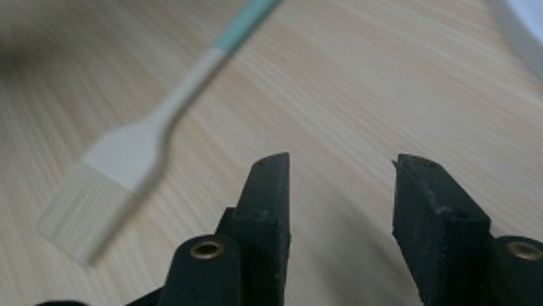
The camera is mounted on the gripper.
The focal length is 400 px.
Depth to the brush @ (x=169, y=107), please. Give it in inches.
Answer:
6.6
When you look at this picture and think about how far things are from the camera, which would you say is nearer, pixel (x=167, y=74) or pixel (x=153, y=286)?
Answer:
pixel (x=153, y=286)
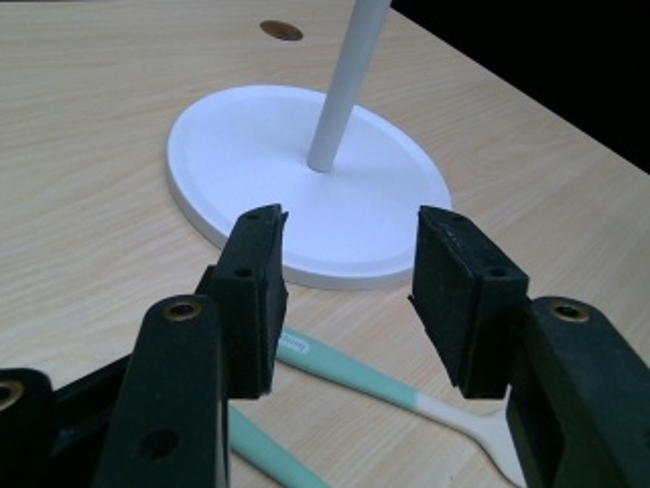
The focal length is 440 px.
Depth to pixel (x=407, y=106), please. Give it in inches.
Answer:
17.8
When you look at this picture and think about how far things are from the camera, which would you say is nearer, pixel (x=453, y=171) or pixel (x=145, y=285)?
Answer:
pixel (x=145, y=285)
